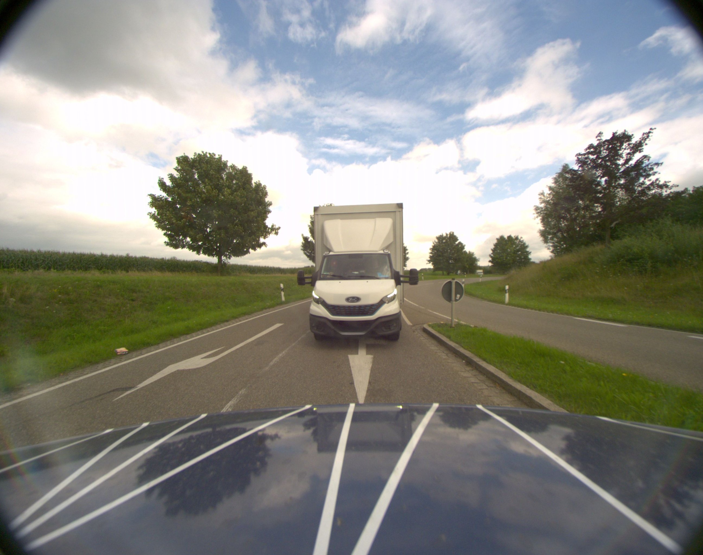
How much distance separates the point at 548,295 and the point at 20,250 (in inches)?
1531

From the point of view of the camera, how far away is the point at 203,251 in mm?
20633

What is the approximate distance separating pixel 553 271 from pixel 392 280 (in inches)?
775

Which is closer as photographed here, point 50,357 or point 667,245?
point 50,357

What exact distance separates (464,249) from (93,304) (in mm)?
63886

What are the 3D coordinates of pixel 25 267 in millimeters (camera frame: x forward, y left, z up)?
(18630, 24748, 1004)

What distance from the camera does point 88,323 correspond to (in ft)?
22.9

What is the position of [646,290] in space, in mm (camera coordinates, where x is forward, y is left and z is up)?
(11959, -14209, -521)

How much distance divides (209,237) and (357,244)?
1940 centimetres

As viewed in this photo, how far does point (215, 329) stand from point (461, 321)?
8.37m

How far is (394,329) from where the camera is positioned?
535 cm

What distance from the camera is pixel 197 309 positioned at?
1025 centimetres

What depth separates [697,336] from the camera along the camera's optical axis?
7170mm

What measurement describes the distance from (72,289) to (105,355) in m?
4.54

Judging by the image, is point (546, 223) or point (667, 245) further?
point (546, 223)

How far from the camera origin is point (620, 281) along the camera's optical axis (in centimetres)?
1318

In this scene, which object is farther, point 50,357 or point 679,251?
point 679,251

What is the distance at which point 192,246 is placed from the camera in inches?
797

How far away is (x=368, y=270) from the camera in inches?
293

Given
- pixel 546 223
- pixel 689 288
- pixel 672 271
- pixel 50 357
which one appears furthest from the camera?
pixel 546 223

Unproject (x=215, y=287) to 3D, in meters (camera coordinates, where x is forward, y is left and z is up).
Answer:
(12.97, 7.23, -0.40)

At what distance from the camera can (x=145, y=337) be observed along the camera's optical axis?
7.17 m

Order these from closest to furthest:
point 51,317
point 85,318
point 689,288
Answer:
point 51,317 < point 85,318 < point 689,288
